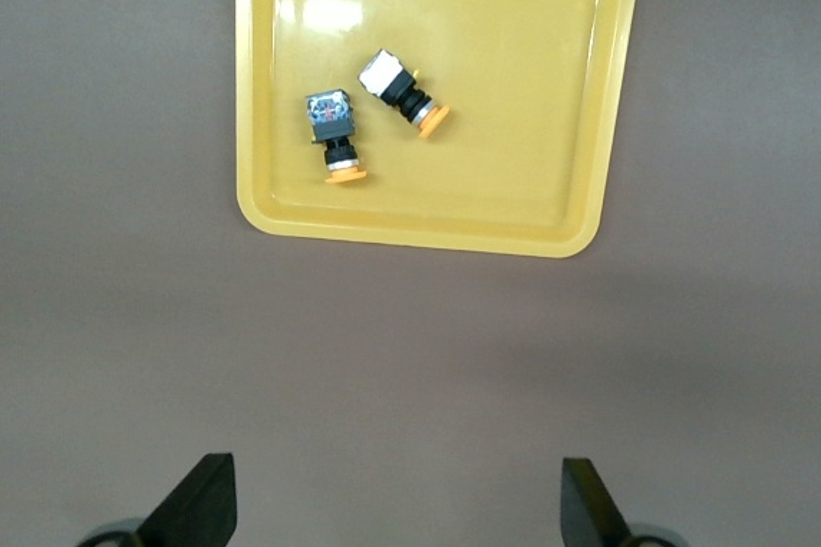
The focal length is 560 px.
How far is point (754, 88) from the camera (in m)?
0.508
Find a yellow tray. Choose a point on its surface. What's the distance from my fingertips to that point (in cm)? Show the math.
Where the fingertips would meet: at (403, 470), depth ~ 16.4 cm
Yellow tray: at (511, 25), depth ~ 49.3 cm
Forward = object depth - fingertip depth = 49.3 - 16.4 = 32.9 cm
Right of the fingertips ~ 7.5 cm
Down from the fingertips ~ -27.6 cm
Total distance = sqrt(forward**2 + right**2 + down**2) = sqrt(32.9**2 + 7.5**2 + (-27.6)**2) = 43.6 cm
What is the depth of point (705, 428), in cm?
59.7
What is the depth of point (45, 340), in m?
0.570
